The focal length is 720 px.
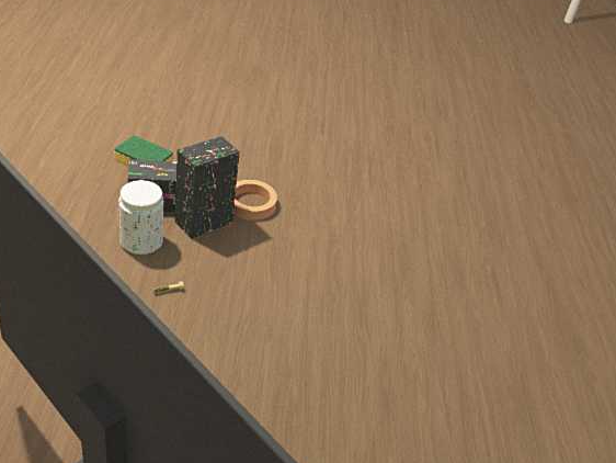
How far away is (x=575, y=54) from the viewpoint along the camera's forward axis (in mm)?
2302

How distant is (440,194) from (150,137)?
0.660 meters

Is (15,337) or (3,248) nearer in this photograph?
(3,248)

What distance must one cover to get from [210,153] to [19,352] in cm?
49.7

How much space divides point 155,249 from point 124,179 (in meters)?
0.232

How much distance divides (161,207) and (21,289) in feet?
1.472

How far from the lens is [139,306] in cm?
62.5

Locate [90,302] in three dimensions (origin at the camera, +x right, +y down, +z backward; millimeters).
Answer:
(-212, 69, -705)

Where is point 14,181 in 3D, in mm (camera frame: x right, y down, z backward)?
(-298, -51, -735)

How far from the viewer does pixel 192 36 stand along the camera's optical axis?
2010 mm

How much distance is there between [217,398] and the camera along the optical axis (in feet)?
1.886

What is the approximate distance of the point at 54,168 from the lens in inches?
58.46

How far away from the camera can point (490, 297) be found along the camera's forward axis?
1382 mm

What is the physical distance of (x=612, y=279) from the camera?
4.848 ft

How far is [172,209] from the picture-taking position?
1431mm

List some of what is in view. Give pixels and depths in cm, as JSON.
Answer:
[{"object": "box", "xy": [205, 185], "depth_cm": 132.0}, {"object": "jar", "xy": [140, 217], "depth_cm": 126.8}, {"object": "sponge", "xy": [141, 150], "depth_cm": 152.6}]

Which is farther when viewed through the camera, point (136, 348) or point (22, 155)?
point (22, 155)

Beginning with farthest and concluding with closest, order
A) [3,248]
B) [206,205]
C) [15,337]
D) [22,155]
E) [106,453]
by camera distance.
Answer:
[22,155] > [206,205] > [15,337] > [3,248] > [106,453]
